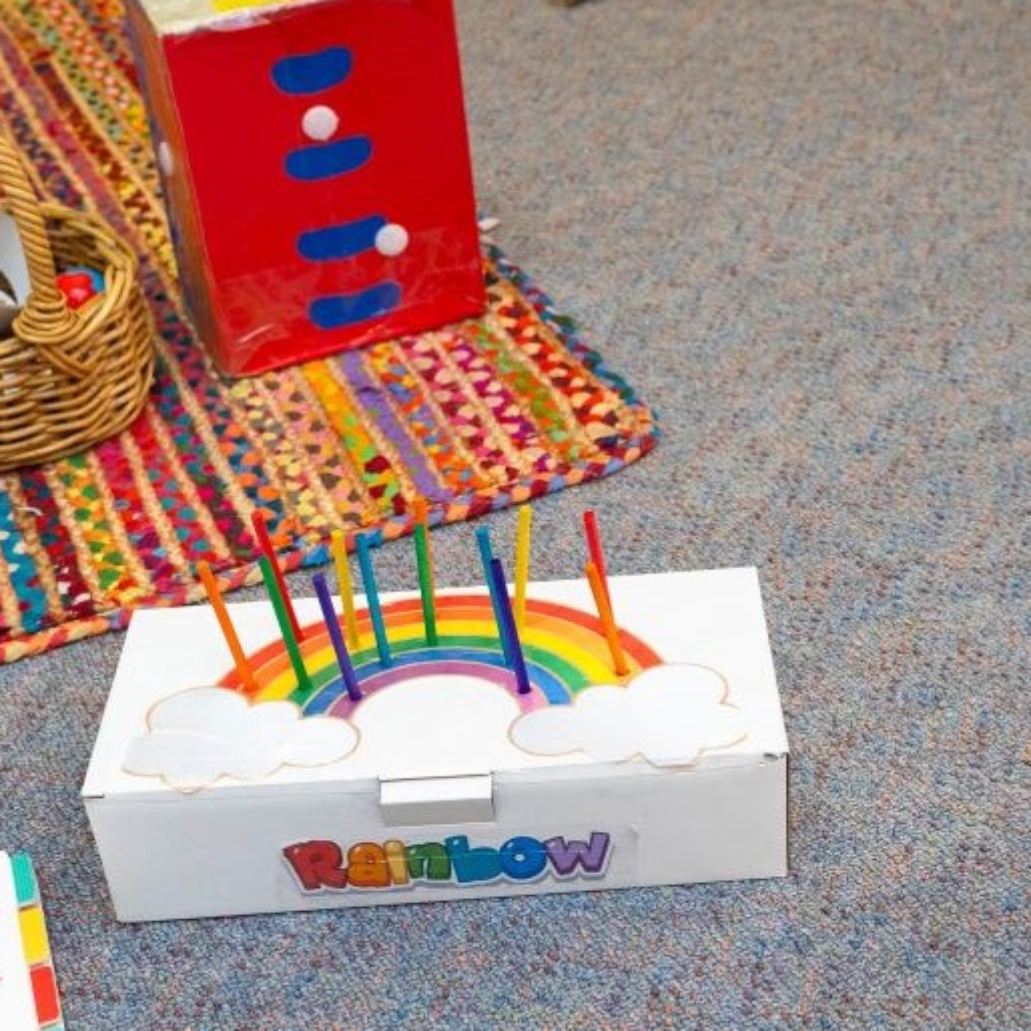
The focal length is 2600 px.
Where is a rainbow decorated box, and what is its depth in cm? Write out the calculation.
Pixel: (442, 751)
Edges: (83, 787), (781, 719)
Apparent size = √((781 - 83)² + (787 - 719)²) = 701 px
Real size ≈ 34.5 cm
Distance = focal length · real size / apparent size = 2600 · 34.5 / 701 = 128.0 cm
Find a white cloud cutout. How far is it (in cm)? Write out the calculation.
Pixel: (231, 739)
Edges: (123, 747), (358, 735)
Apparent size = √((358 - 123)² + (747 - 735)²) = 235 px
Real size ≈ 11.4 cm
Distance = focal length · real size / apparent size = 2600 · 11.4 / 235 = 126.1 cm
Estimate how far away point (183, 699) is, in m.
1.30
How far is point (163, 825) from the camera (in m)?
1.26
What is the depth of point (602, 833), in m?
1.29
